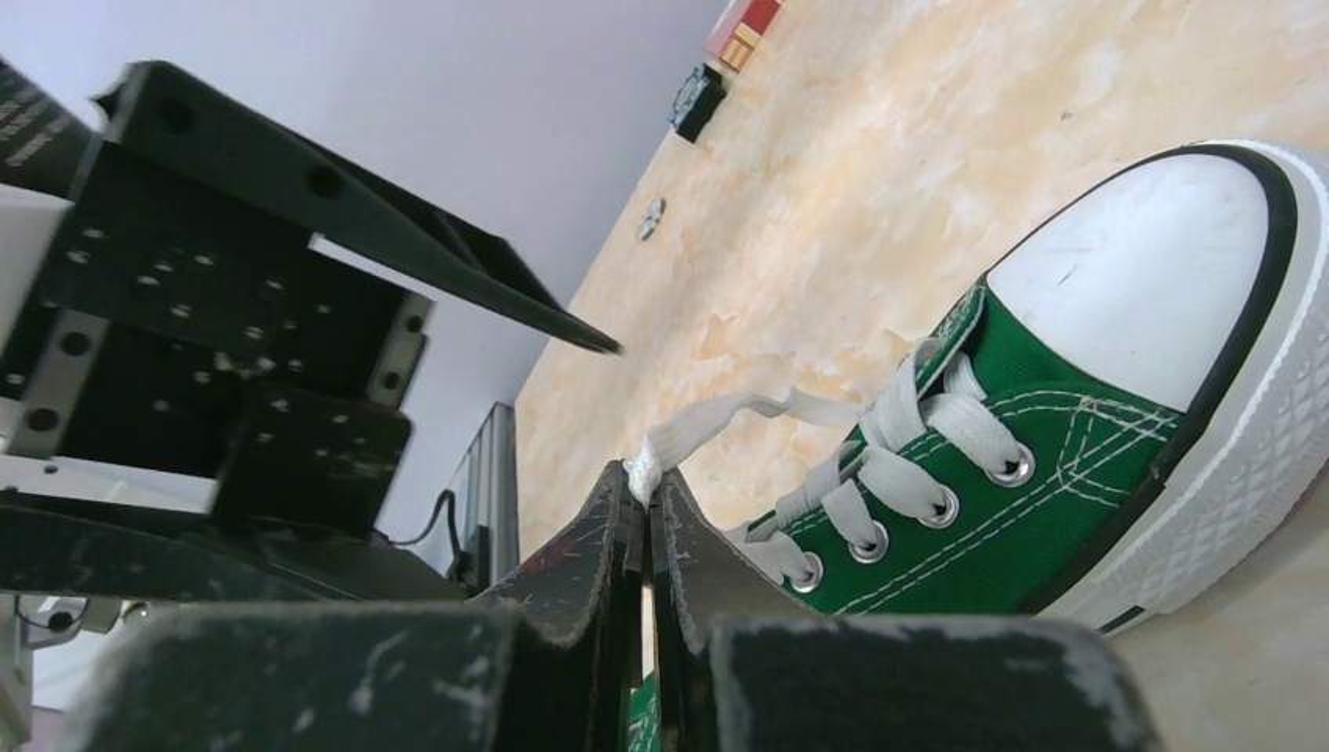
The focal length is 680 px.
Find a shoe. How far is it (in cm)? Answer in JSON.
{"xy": [1082, 453], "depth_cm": 13.2}
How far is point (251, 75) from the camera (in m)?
0.608
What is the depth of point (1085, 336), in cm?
13.8
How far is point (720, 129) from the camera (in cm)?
52.0
